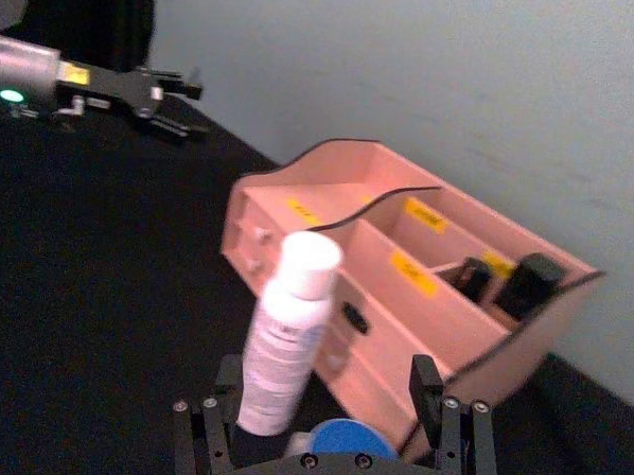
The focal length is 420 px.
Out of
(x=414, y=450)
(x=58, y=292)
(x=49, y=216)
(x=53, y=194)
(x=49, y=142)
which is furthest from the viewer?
(x=49, y=142)

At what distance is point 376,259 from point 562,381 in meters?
0.242

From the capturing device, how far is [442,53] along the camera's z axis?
50.3 centimetres

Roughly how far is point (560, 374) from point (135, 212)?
499 millimetres

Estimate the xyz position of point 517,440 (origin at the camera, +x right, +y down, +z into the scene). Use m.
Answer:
(0.166, 0.168, 0.346)

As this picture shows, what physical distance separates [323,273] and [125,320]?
0.205 metres

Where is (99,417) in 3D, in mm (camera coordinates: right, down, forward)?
(-142, 118, 268)

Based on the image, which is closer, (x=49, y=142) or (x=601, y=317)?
(x=601, y=317)

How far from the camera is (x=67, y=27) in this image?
0.863 m

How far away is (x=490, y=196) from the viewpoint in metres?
0.497

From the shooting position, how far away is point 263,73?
2.405 ft

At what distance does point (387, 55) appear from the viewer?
55.7 cm

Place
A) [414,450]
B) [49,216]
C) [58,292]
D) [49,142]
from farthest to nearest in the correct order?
[49,142]
[49,216]
[58,292]
[414,450]

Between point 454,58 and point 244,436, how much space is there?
46.0 cm

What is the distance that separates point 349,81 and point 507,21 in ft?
0.736

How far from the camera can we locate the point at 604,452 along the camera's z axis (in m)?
0.364

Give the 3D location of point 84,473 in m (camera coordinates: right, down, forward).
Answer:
(-0.135, 0.137, 0.238)

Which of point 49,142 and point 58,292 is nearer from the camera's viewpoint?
point 58,292

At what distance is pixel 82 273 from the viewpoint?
0.375m

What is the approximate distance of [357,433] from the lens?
0.245m

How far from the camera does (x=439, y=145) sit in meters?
0.529

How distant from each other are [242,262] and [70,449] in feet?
0.757

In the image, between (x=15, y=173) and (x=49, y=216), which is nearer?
(x=49, y=216)
